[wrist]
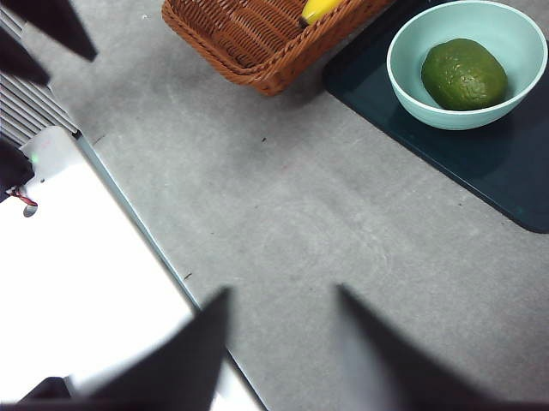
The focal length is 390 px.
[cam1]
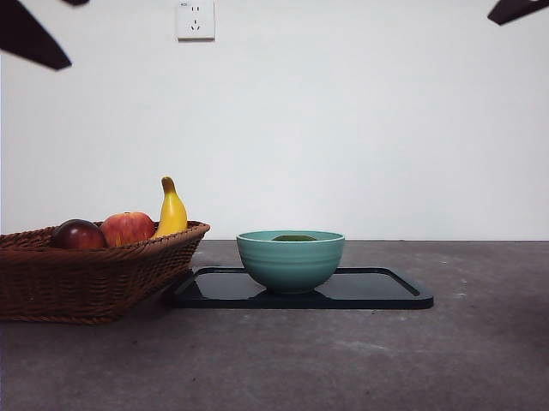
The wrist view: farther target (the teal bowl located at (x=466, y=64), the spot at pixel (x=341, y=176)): the spot at pixel (x=341, y=176)
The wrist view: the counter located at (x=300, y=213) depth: 36 centimetres
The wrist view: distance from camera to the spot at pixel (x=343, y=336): 10 centimetres
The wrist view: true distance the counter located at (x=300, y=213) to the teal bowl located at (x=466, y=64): 19 centimetres
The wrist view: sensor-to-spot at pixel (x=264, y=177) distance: 39 centimetres
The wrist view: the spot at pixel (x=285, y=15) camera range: 46 centimetres
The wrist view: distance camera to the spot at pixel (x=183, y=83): 47 centimetres
